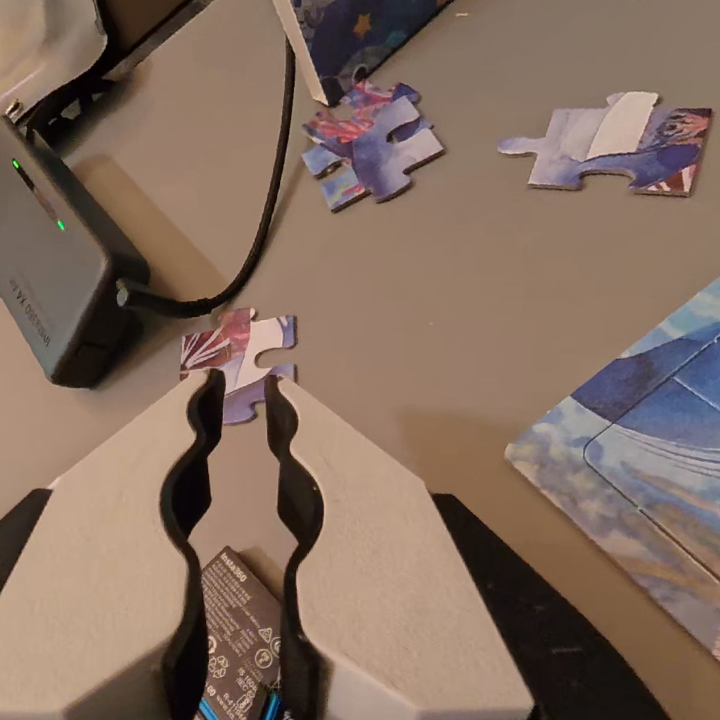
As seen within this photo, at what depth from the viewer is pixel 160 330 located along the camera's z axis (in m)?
0.235

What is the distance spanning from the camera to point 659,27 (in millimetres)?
250

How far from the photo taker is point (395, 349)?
0.209 metres

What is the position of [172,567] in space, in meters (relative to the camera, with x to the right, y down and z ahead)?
(-0.026, 0.029, 0.075)

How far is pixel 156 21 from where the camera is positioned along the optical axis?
1.105 feet

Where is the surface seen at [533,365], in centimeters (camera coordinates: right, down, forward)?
(5.1, 0.4, 19.7)

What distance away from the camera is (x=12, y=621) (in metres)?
0.063

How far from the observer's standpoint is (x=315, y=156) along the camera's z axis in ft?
0.838

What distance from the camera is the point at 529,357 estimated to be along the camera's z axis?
199 millimetres

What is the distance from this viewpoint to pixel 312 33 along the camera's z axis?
0.246m

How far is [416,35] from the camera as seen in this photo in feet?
0.914
